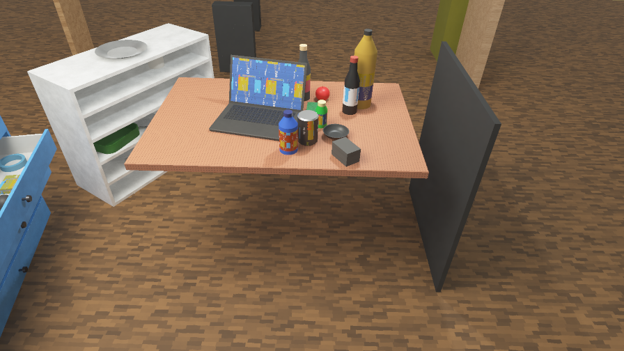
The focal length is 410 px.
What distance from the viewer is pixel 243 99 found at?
5.442 ft

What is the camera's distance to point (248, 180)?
232.0 centimetres

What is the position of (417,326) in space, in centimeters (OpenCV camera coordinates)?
(42.1, 60.4, 162.0)

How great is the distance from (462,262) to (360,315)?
0.576 m

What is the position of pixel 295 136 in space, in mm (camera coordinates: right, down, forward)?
(-56, -134, 1383)

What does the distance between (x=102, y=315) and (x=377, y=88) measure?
1499 mm

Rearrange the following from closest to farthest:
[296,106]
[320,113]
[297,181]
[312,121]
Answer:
[312,121] → [320,113] → [296,106] → [297,181]

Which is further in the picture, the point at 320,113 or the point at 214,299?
the point at 214,299

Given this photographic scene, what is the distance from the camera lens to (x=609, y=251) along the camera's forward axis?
195.6 centimetres

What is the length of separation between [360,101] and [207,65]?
3.700 ft

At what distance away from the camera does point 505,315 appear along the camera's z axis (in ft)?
5.474

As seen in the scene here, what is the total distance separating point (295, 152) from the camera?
4.673 feet

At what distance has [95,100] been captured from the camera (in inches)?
75.07

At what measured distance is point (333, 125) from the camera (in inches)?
60.59

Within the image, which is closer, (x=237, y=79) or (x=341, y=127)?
(x=341, y=127)

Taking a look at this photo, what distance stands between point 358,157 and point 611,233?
1.552 metres

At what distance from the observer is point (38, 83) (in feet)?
6.032

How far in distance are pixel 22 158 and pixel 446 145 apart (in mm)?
1798

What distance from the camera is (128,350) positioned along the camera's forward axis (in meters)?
1.517

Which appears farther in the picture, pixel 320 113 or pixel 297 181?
pixel 297 181

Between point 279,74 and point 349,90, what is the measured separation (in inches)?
11.18

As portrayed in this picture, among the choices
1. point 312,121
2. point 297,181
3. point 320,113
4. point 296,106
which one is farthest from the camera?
point 297,181

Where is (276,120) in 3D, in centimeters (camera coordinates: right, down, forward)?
(-13.6, -21.5, 157.6)
